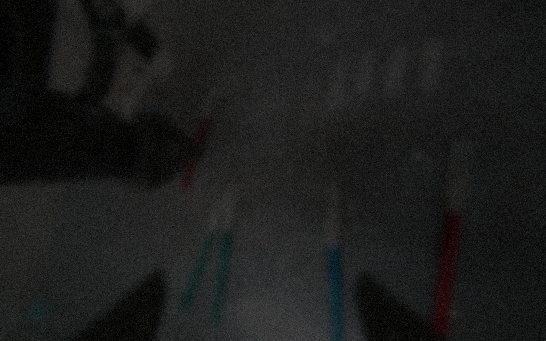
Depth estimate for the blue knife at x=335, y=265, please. The depth is 0.163 m.
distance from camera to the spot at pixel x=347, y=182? Looks like 0.177 m.
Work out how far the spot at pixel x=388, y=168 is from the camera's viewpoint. It's about 0.164 m away.
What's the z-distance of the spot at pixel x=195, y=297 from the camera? That's 0.232 m.
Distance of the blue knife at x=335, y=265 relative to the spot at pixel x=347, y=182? It comes to 0.069 m.
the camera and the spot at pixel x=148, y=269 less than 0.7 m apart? yes
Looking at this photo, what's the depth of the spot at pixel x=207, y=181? I'd say 0.258 m.
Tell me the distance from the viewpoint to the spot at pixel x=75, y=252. Estimated at 0.390 m.
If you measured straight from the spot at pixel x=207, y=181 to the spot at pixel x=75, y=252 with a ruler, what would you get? About 0.364 m apart.
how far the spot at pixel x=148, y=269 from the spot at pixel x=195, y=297 They're about 0.099 m apart.
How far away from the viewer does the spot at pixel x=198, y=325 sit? That's 0.222 m.
